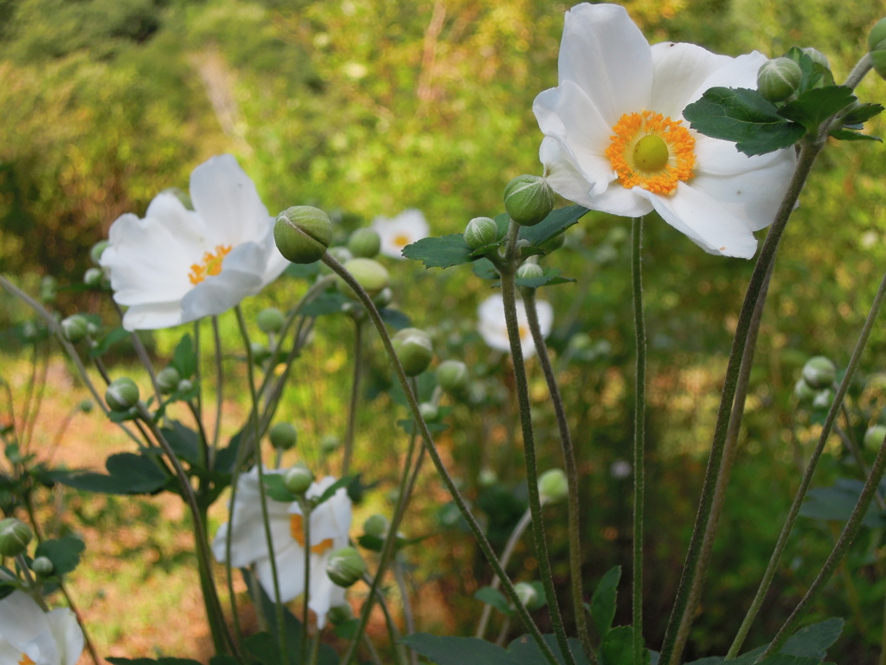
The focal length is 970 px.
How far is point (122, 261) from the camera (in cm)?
32.0
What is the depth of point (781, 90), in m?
0.20
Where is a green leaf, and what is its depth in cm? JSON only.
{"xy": [742, 120], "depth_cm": 21.4}
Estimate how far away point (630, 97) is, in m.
0.25
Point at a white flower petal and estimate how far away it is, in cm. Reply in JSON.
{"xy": [679, 74], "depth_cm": 25.3}
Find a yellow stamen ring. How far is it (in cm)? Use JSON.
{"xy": [651, 151], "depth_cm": 24.9}
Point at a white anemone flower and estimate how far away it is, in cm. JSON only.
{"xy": [193, 250], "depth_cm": 35.1}
